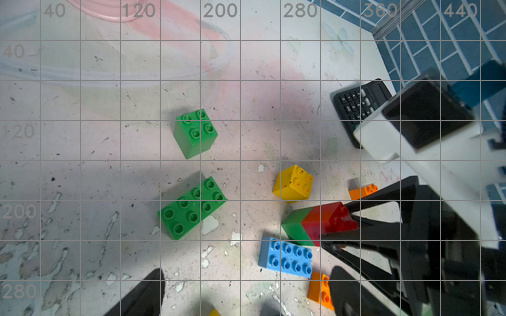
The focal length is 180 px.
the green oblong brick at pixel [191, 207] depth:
17.7 centimeters
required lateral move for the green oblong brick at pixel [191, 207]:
left
